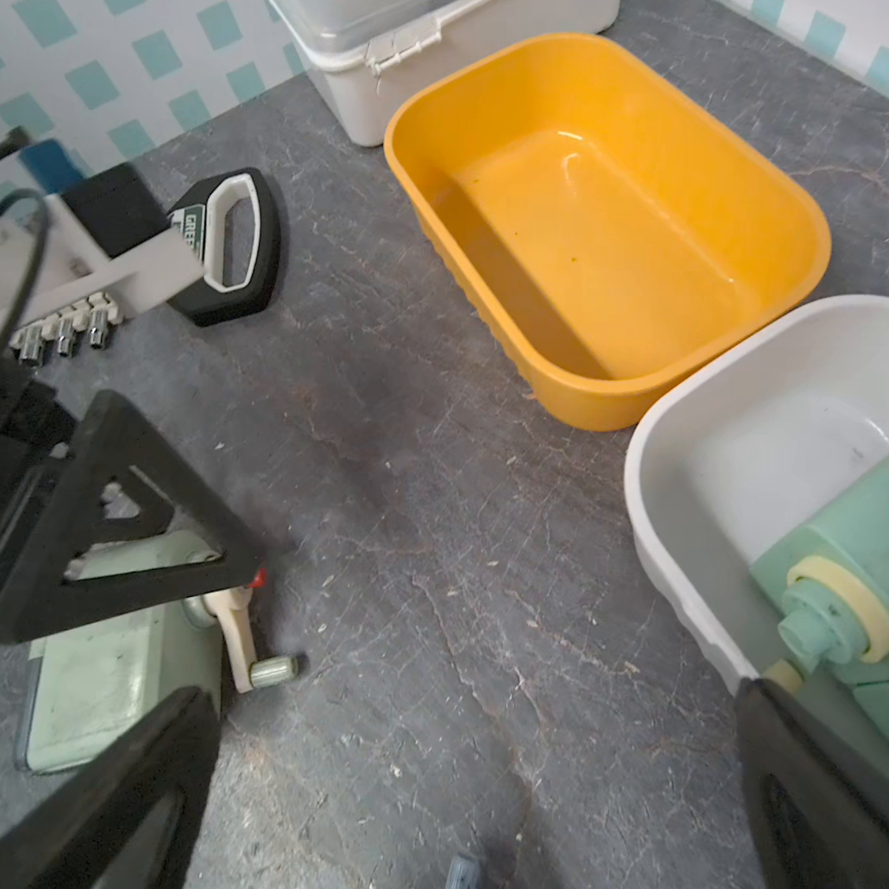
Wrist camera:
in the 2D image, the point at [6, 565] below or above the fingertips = above
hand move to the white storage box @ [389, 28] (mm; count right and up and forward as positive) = [-59, 153, 377]
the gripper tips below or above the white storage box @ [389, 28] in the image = below
